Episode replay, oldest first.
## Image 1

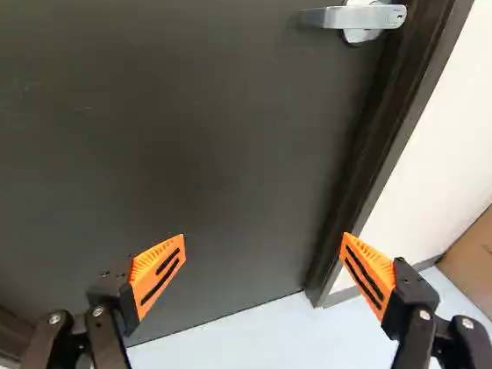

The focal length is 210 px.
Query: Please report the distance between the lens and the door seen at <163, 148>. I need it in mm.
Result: 370 mm
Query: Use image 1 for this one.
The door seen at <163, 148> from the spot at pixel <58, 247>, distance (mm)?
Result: 318 mm
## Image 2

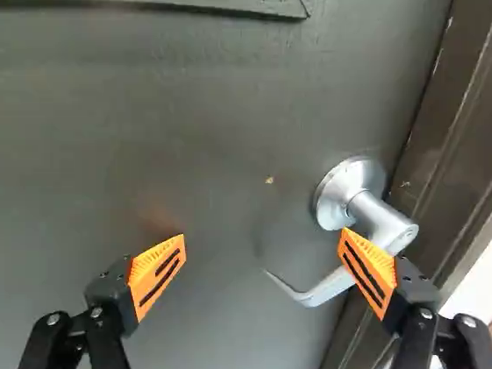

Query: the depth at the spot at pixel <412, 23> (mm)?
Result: 157 mm
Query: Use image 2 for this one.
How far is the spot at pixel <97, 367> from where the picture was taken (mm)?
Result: 81 mm
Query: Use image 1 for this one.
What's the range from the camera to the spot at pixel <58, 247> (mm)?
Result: 439 mm
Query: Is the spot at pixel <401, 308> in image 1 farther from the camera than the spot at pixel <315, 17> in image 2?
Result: No
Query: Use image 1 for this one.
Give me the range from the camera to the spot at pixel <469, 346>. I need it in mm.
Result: 80 mm
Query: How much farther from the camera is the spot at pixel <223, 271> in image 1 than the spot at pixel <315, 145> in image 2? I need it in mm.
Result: 465 mm
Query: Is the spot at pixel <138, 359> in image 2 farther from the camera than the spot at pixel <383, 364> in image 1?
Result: No
